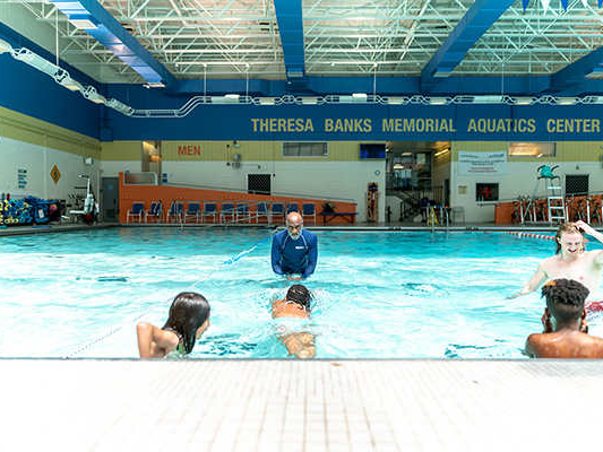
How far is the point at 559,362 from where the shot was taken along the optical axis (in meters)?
1.43

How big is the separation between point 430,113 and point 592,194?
7066 millimetres

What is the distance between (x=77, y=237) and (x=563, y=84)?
16.8 meters

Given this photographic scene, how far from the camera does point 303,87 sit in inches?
682

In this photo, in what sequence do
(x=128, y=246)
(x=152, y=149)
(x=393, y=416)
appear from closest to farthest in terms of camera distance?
(x=393, y=416)
(x=128, y=246)
(x=152, y=149)

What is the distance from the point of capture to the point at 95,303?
16.0 feet

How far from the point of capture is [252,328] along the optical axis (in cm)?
395

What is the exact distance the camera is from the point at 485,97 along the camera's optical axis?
14.4 meters

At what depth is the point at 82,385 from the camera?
1283 mm

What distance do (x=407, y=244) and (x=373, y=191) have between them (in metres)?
8.19

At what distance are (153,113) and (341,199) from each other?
8.32 metres

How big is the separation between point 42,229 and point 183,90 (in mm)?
8138

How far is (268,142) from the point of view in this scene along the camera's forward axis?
19.0 m

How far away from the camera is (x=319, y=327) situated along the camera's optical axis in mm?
3920

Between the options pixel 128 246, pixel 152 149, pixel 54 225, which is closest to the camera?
pixel 128 246

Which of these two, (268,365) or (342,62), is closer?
(268,365)

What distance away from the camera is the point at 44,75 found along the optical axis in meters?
15.1

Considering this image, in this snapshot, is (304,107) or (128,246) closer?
(128,246)

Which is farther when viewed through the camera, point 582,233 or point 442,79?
point 442,79

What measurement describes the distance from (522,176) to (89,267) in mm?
16737

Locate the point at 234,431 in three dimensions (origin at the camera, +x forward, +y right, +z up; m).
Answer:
(1.05, -0.15, -0.46)

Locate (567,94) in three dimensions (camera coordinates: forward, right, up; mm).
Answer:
(17972, 10331, 5122)

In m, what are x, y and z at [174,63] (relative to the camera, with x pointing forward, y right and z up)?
(16.42, -4.45, 5.70)
